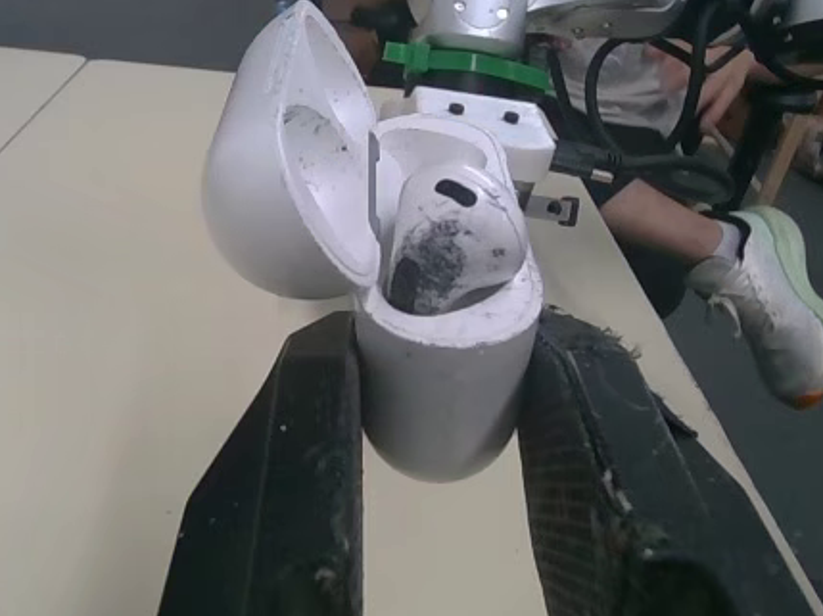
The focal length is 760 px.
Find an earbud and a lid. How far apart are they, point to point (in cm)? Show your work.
Earbud: at (459, 248), depth ≈ 8.0 cm
Lid: at (309, 156), depth ≈ 8.6 cm
Difference across the image ≈ 2.0 cm
Depth difference = 8.6 - 8.0 = 0.6 cm
Total distance = √(difference across the image² + depth difference²) = √(2.0² + 0.6²) = 2.1 cm
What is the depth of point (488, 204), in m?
0.082
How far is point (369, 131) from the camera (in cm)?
10.0
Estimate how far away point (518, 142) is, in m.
0.311
